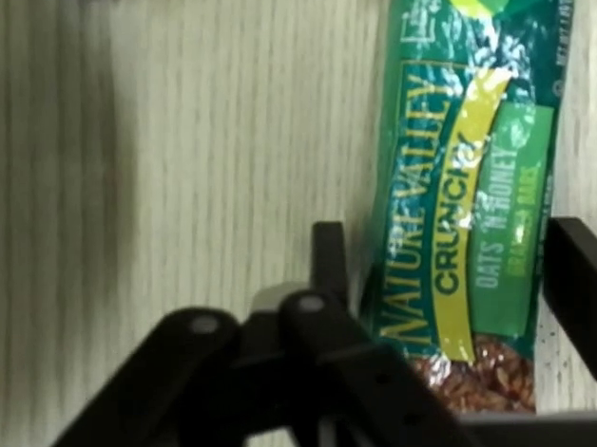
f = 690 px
What is the true 3D distance from the spot at x=87, y=339 to the green granola bar at x=468, y=166? Answer: 10.8 centimeters.
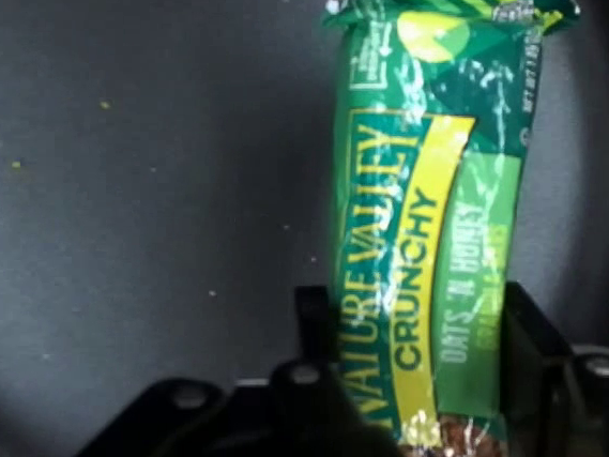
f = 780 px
What is the true 3D distance from the green granola bar at x=421, y=186 to the black pan at x=88, y=248? Answer: 12.4 centimeters.
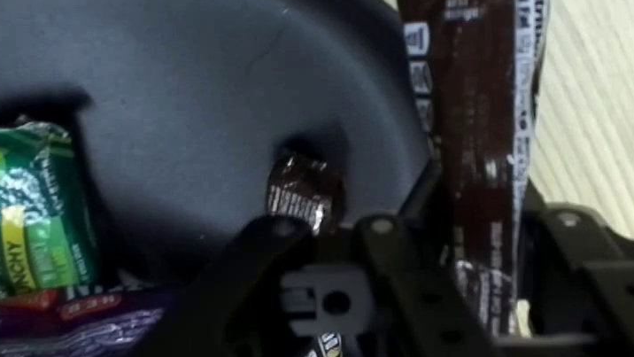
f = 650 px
What is the true 3D distance from the spot at x=257, y=248 to the green wrapped bar at x=24, y=212? Answer: 16.2 centimeters.
